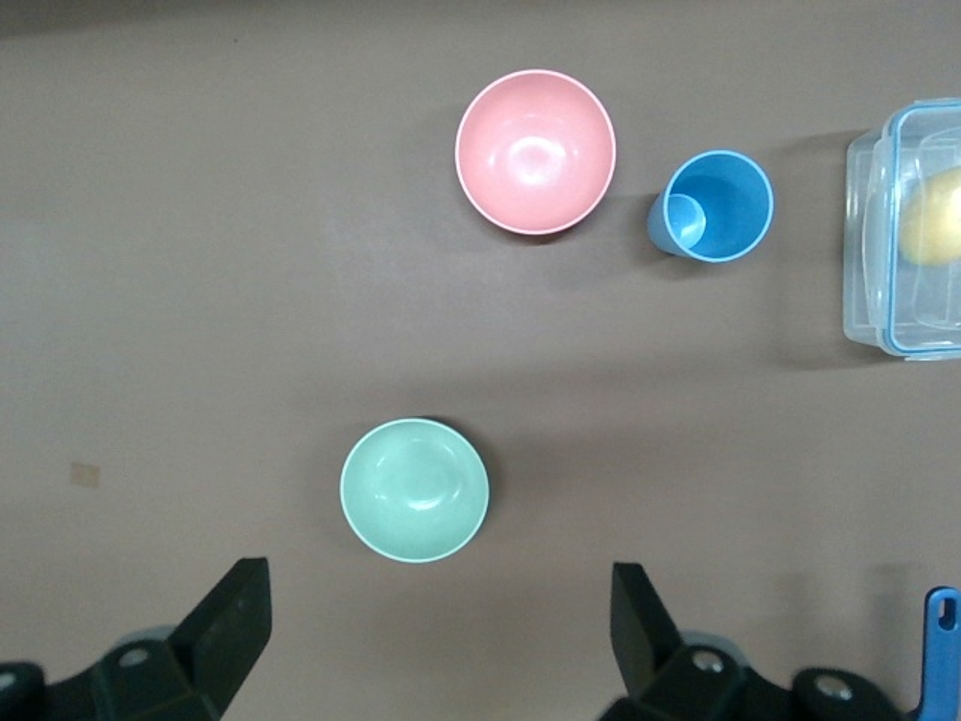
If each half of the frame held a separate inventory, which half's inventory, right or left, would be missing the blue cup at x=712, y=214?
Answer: left
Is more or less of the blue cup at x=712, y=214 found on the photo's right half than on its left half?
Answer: more
